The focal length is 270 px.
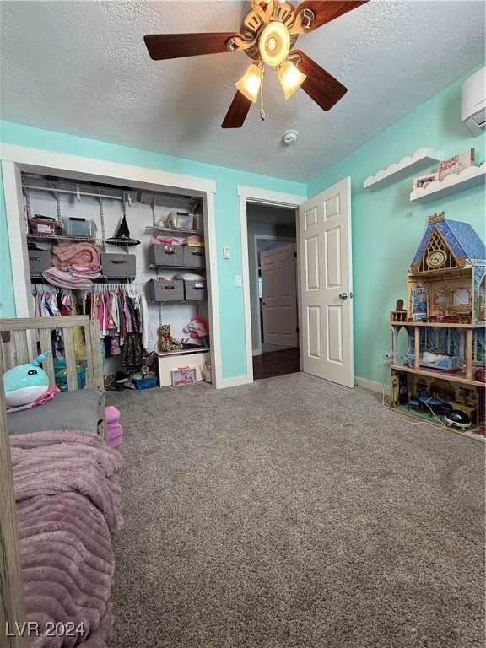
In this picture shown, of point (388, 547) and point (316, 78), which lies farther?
point (316, 78)

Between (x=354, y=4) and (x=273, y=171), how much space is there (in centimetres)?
185

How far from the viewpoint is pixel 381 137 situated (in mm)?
2219

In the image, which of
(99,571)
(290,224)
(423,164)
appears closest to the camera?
(99,571)

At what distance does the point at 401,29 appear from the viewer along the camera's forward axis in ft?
4.58

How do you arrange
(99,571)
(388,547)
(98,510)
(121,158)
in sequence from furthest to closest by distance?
1. (121,158)
2. (388,547)
3. (98,510)
4. (99,571)

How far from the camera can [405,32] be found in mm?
1413

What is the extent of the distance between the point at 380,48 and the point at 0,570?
2415 millimetres

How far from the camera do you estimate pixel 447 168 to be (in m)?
1.73

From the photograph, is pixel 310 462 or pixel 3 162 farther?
pixel 3 162

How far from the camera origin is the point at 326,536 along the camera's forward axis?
0.93m

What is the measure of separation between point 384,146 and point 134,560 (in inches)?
119

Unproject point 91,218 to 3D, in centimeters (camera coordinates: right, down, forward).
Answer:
(-165, -115, 289)

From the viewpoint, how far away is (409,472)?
1.24m

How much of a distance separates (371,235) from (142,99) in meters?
2.05

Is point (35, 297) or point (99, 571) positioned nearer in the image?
point (99, 571)

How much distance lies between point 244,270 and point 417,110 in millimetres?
1837

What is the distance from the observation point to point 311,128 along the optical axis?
2.13 m

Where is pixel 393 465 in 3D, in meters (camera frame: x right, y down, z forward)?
(0.74, 0.69, 1.30)

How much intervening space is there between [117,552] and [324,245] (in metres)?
2.68

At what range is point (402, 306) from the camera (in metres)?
2.03

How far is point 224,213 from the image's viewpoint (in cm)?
273

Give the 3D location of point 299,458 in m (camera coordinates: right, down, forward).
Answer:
(0.29, 0.71, 1.40)
